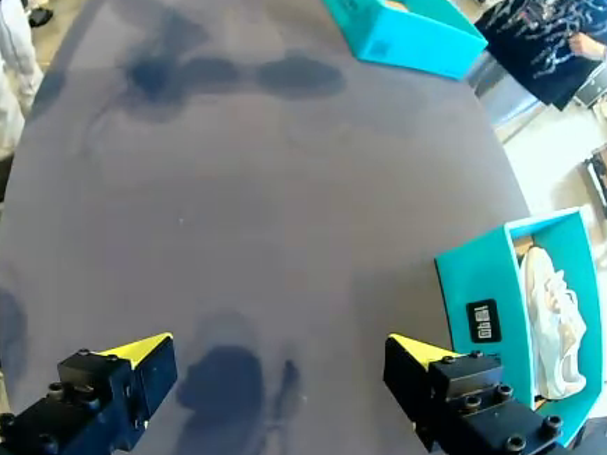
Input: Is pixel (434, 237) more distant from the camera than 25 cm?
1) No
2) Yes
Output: 2)
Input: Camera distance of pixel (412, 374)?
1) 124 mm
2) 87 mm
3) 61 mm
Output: 2)
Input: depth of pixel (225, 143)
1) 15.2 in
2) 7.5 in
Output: 1)
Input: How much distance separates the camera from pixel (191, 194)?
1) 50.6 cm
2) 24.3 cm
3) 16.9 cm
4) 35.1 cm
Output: 4)
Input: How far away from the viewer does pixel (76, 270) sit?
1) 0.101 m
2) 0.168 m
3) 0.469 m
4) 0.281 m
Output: 4)
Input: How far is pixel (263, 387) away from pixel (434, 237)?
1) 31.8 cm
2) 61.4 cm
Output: 1)
